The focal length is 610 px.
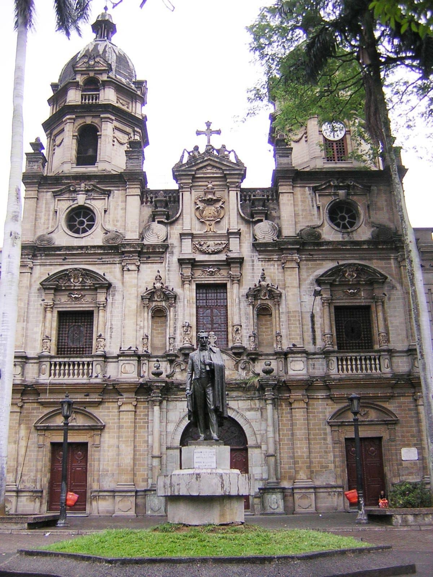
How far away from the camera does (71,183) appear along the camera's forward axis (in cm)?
2514

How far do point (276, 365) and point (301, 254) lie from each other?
4.51m

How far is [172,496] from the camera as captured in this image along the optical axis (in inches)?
469

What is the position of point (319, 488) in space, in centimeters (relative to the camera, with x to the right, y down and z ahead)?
(352, 684, 2094)

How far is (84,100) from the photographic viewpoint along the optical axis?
2741 cm

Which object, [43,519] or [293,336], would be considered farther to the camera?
[293,336]

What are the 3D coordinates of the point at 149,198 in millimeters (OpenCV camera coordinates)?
(-2741, -3707, 25234)

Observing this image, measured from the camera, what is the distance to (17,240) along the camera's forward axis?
18.9 metres

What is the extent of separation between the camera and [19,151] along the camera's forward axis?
769 inches

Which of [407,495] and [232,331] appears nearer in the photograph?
[407,495]

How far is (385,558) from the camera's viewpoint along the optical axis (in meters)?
10.1

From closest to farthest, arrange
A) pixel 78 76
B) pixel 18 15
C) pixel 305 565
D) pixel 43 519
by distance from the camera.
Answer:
pixel 305 565, pixel 43 519, pixel 18 15, pixel 78 76

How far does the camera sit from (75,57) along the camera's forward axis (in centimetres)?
2994

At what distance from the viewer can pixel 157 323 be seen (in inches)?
921

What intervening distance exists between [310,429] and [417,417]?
12.8 ft

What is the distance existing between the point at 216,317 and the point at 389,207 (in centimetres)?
834

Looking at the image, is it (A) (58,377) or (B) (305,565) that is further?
(A) (58,377)

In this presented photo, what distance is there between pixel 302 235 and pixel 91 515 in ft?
42.0

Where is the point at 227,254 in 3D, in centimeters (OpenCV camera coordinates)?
(44, -132, 2380)

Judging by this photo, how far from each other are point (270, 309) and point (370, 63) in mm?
9320

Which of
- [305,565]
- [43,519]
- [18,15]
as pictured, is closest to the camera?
[305,565]

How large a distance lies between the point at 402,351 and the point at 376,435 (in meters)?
3.23

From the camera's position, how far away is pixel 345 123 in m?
26.5
